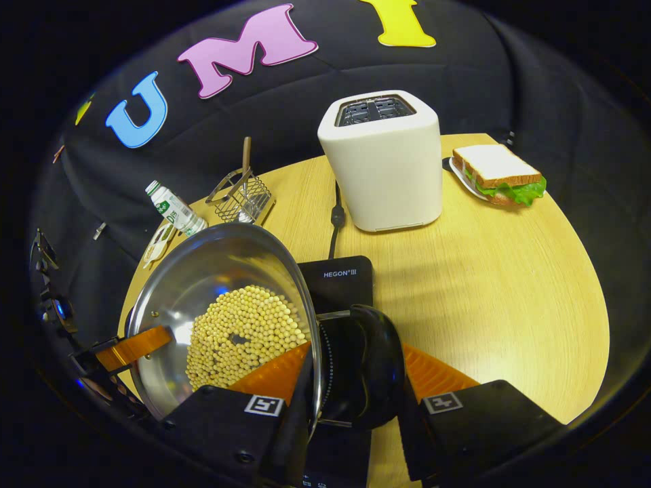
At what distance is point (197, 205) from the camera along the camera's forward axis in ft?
2.09

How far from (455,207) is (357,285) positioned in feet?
0.63

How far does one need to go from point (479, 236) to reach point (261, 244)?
9.71 inches

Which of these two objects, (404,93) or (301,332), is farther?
(404,93)

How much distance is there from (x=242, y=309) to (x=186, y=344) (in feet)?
0.37

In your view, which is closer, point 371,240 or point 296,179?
point 371,240

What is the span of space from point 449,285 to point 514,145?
2.419 ft

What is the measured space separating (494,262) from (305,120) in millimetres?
606

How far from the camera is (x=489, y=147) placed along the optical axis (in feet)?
0.78

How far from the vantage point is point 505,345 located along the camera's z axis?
133mm

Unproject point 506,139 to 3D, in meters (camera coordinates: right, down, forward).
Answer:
(0.615, -0.431, 0.475)

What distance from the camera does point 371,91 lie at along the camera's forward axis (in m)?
0.44

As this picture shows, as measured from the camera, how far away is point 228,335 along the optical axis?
0.19 meters

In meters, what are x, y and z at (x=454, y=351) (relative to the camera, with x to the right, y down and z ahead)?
(0.120, 0.117, 0.157)

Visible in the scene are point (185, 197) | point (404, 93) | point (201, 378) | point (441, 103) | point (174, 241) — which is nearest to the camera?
point (201, 378)

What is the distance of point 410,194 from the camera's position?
0.22m

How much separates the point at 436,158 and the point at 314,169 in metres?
0.33

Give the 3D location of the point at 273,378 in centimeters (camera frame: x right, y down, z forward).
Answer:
(-2.8, 7.5, 8.6)

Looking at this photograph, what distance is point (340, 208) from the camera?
12.68 inches

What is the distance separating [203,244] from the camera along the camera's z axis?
0.21 meters

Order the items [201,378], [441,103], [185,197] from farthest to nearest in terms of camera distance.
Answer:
[185,197] → [441,103] → [201,378]

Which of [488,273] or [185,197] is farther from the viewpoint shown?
[185,197]

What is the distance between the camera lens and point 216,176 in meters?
0.71
